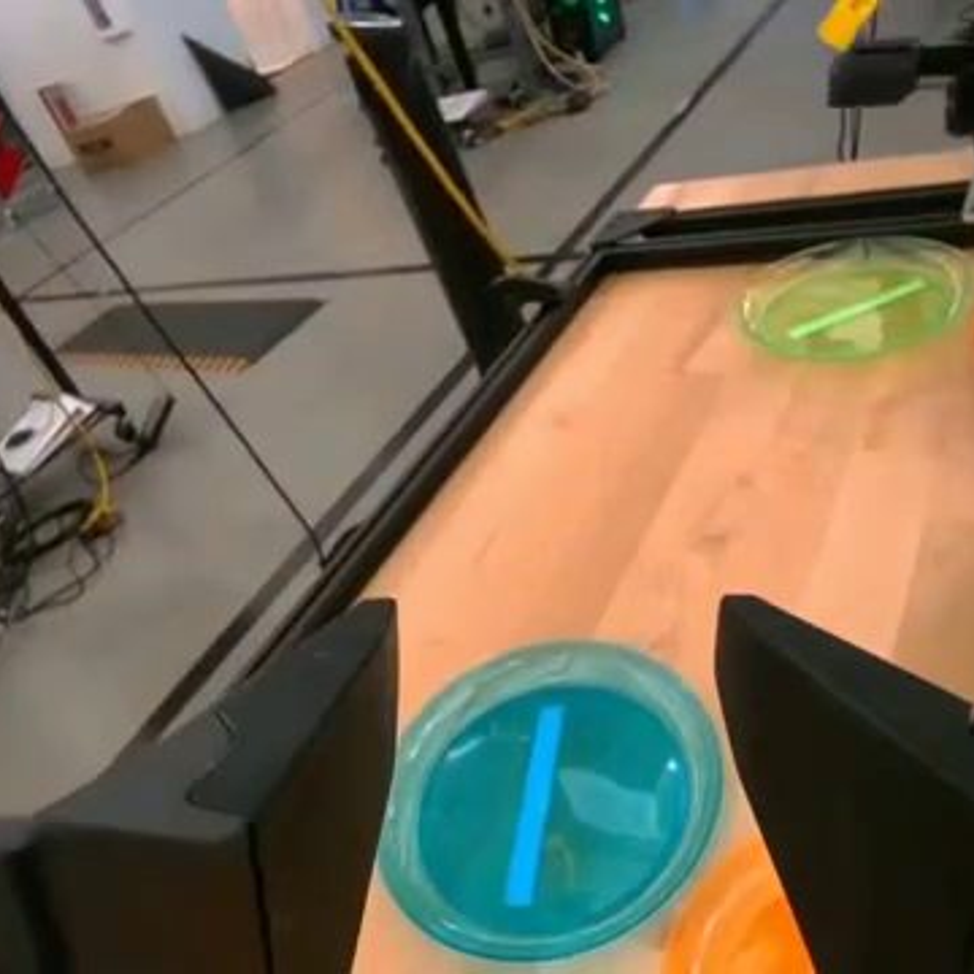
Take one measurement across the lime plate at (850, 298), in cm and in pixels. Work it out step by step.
Real span ≈ 14.4 cm
Opposite edges: (745, 298), (964, 298)
Span in pixels = 964 - 745 = 219 px
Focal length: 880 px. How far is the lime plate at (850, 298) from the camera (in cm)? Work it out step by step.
Distance from the camera = focal length × real span / span in pixels = 880 × 14.4 / 219 = 57.9 cm
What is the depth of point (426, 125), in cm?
145.1
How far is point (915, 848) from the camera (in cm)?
6.5
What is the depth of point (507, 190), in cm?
354.6
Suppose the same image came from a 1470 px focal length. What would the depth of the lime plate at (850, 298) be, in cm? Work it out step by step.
Distance from the camera = focal length × real span / span in pixels = 1470 × 14.4 / 219 = 96.7 cm
